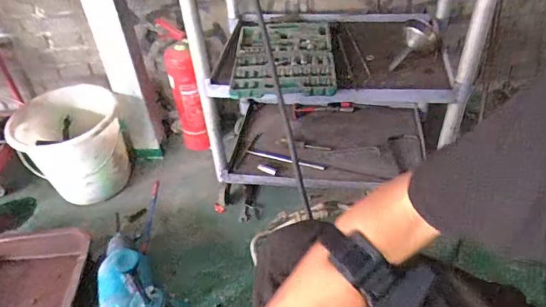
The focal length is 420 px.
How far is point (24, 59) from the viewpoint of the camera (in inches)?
61.25

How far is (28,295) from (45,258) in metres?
0.115

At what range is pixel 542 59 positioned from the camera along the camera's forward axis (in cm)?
152.6

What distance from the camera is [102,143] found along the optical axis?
1304mm

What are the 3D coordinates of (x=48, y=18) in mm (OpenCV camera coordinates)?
(-768, -460, 1427)

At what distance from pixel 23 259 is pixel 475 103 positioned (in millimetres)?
1629

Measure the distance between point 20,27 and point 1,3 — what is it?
0.307ft

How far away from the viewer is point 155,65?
1606mm

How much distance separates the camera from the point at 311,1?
1490 mm

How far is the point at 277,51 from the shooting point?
120.4 cm

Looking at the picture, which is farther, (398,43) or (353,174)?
(353,174)

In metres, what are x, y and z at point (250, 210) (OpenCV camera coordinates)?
(-0.075, 0.189, 1.386)

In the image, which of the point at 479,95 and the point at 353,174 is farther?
the point at 479,95

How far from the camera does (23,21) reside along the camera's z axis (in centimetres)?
143.6

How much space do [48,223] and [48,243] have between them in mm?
218

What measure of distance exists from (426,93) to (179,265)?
0.845 metres

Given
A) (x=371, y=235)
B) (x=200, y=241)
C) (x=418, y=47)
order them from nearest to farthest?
1. (x=371, y=235)
2. (x=418, y=47)
3. (x=200, y=241)

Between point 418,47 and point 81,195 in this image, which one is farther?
point 81,195

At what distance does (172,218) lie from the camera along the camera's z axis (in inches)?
55.02

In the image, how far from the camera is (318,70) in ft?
3.780

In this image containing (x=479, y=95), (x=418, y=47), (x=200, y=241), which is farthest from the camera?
(x=479, y=95)

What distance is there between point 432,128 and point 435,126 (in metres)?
0.014

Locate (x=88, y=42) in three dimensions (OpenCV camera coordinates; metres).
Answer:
(-0.660, -0.395, 1.486)
